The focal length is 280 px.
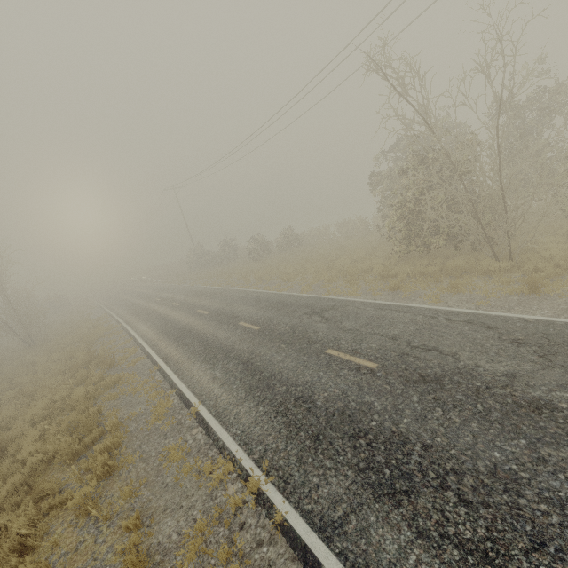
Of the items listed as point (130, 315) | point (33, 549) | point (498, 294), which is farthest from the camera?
point (130, 315)

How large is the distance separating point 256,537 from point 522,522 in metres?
3.62

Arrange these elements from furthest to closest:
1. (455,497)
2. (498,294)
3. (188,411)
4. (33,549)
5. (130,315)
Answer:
(130,315) > (498,294) > (188,411) > (33,549) > (455,497)

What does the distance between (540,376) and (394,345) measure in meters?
2.99

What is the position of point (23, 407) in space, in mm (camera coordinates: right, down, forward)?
(-10555, 5017, 11508)

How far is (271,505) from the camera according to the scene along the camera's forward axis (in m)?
4.72

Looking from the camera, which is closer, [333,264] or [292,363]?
[292,363]

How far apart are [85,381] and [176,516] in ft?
32.9

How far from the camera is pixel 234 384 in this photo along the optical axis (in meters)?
8.43

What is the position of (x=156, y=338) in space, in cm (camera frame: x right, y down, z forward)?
(-687, 294, 1531)

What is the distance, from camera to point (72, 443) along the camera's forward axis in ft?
25.9

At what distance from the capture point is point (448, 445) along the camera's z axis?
15.0 feet

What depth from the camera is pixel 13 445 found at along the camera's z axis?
28.3 feet

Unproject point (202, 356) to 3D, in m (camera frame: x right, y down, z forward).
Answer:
(-3.17, 2.83, 11.10)

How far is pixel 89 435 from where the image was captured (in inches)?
321

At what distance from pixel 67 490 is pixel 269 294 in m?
11.9

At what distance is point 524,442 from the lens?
4262 millimetres

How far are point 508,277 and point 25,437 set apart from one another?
668 inches

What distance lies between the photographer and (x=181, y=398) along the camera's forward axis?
895 centimetres

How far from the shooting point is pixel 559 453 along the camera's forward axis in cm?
397

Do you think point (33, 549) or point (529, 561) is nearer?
point (529, 561)

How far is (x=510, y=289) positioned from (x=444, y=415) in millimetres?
6126

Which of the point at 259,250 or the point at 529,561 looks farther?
the point at 259,250
